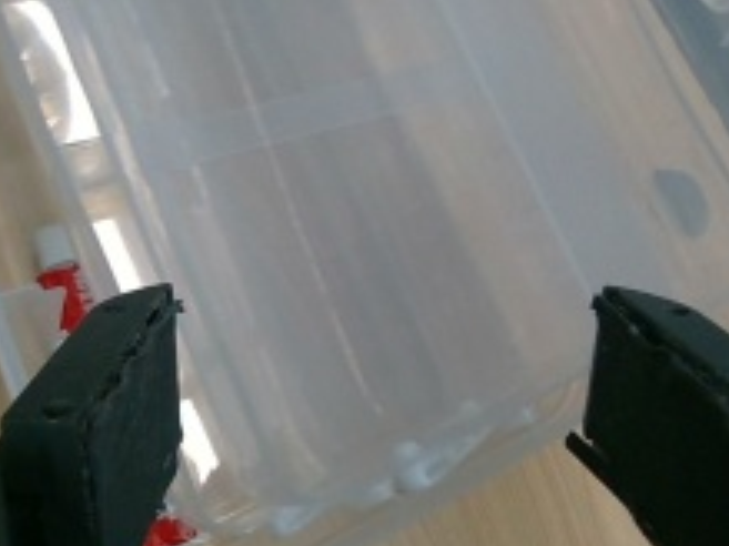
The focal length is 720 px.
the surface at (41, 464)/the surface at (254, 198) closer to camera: the surface at (41, 464)
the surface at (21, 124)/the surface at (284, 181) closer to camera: the surface at (284, 181)
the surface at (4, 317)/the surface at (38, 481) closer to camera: the surface at (38, 481)
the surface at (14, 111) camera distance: 293 mm
